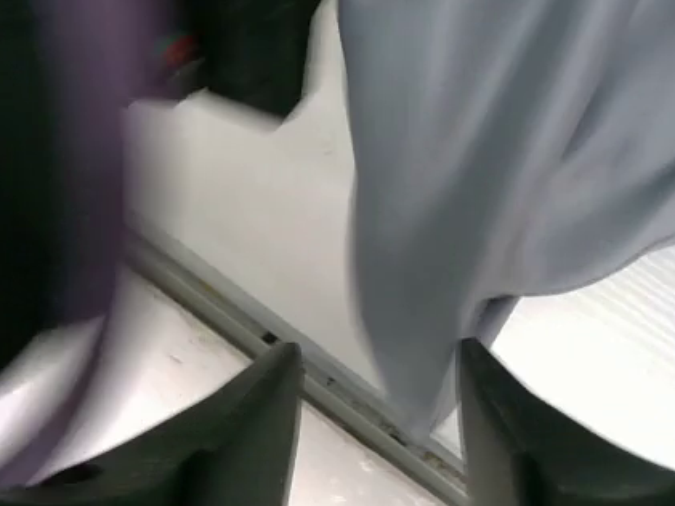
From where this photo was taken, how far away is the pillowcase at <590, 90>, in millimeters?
269 millimeters
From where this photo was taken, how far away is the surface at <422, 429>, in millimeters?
334 millimeters
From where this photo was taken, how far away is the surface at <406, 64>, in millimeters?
300 millimeters
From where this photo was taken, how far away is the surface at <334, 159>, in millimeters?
334 millimeters
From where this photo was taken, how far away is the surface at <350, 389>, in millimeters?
349 millimeters
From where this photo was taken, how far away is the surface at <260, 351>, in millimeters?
370 millimeters
